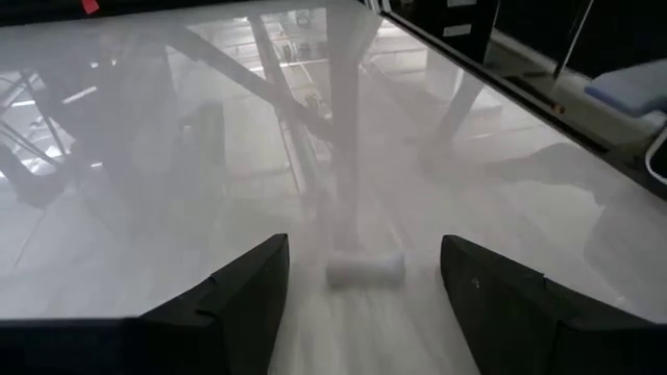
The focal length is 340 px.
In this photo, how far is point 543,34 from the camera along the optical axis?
7.315ft

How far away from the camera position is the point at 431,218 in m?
0.123

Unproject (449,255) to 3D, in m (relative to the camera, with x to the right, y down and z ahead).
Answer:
(0.034, 0.019, 0.100)

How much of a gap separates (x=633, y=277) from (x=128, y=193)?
7.22 inches

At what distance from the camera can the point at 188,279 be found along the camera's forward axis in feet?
0.352

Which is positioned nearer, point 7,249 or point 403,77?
point 7,249

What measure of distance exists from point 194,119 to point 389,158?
0.111 m

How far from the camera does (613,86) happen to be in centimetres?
50.0

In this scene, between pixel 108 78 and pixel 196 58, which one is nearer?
pixel 108 78

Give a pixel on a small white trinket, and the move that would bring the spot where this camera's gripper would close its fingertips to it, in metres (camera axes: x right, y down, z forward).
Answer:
(365, 270), offset (-0.001, 0.006, -0.003)

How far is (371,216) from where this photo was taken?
0.125 metres

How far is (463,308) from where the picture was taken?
92mm

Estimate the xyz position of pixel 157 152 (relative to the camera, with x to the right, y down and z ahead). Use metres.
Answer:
(-0.086, -0.018, 0.162)

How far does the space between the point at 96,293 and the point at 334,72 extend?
184 mm

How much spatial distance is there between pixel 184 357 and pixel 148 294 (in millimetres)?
69

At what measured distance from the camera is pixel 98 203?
5.35 inches

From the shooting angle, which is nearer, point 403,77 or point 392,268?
point 392,268

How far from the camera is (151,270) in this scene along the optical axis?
0.110m
